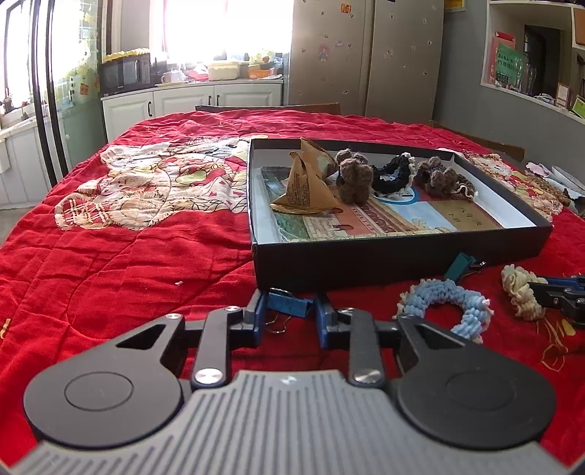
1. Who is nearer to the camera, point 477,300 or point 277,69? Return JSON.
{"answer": "point 477,300"}
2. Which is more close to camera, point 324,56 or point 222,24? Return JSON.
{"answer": "point 324,56"}
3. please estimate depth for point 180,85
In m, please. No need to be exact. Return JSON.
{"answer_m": 1.6}
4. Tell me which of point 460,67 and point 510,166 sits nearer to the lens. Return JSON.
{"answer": "point 510,166"}
